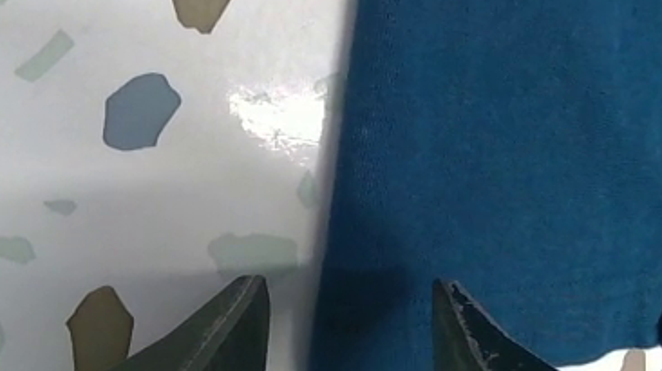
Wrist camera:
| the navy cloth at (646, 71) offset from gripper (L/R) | 75 mm right |
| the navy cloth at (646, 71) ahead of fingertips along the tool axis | 58 mm |
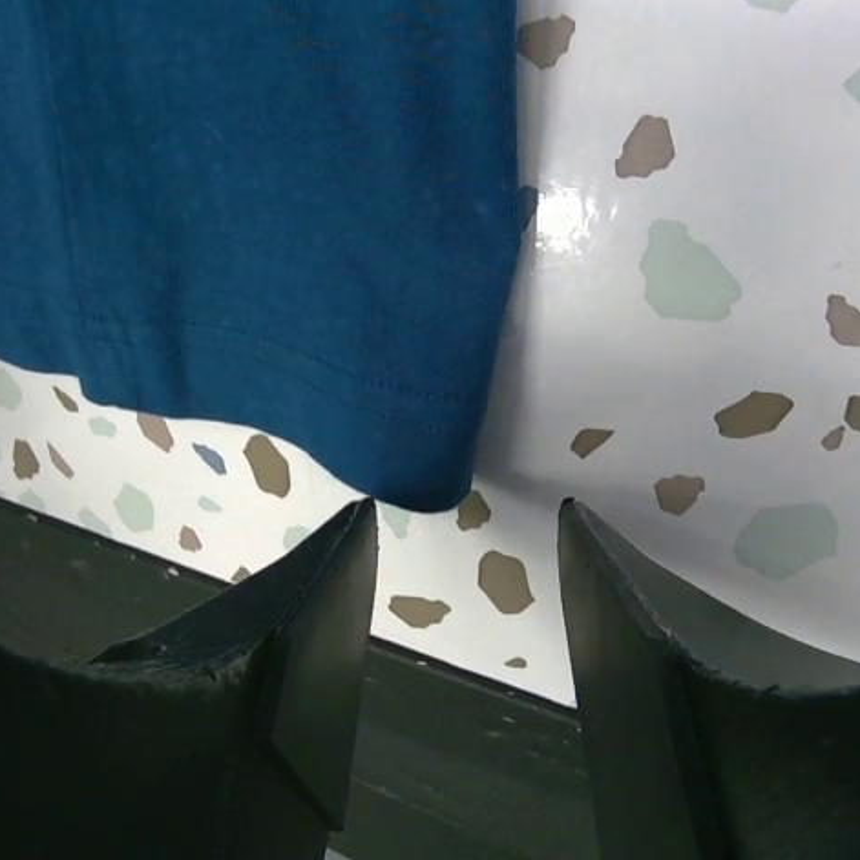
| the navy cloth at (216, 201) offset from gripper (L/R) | 53 mm left |
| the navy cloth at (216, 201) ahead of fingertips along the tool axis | 54 mm |
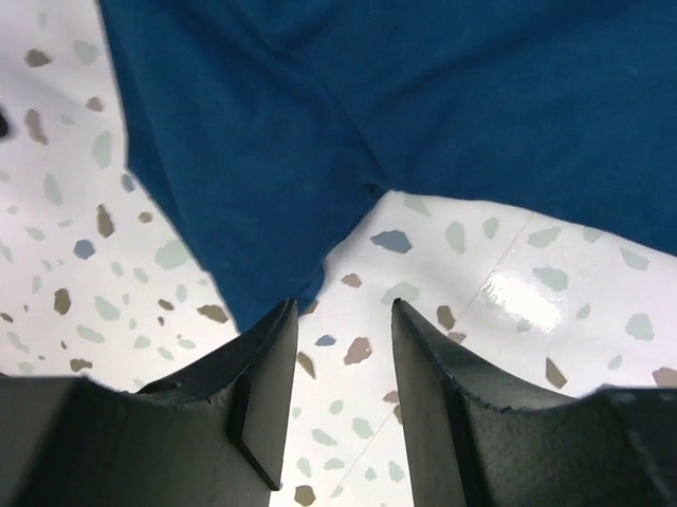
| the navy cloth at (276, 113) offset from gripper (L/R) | 29 mm left |
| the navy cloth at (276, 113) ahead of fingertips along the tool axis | 83 mm |
